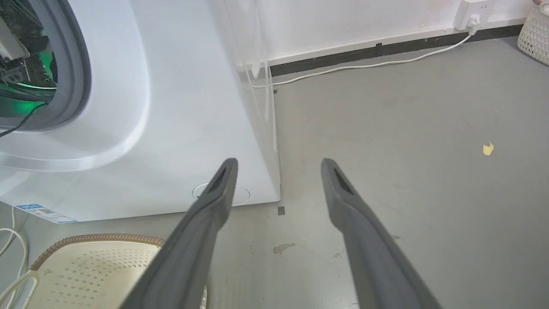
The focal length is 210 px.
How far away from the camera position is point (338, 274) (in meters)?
0.415

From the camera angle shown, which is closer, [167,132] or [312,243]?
[167,132]

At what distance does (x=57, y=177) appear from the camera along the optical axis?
36.3cm

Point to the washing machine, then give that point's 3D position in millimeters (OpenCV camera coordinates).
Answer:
(171, 107), at (-133, -80, 266)

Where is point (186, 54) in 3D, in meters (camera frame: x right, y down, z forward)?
(-0.094, -0.121, 0.216)

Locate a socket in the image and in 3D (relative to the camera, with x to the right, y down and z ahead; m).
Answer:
[472, 10], at (0.636, -0.516, 0.636)

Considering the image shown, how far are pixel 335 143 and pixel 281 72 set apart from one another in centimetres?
36.9

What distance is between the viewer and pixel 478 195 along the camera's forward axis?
0.452m

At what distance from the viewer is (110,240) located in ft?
1.172

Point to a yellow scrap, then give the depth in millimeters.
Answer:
(487,148), 503 millimeters

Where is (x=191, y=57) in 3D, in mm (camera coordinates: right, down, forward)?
(-89, -119, 219)

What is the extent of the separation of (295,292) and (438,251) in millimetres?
296

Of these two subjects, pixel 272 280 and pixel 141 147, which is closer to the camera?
pixel 141 147

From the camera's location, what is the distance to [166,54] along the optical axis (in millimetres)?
215

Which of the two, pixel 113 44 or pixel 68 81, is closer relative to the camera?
pixel 113 44

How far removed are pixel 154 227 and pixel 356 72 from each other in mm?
771

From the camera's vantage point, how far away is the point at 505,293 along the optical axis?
0.346 metres

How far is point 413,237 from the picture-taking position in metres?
0.430

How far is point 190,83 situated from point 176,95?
1.01 inches

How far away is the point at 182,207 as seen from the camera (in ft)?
1.553

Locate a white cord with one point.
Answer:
[364, 66]
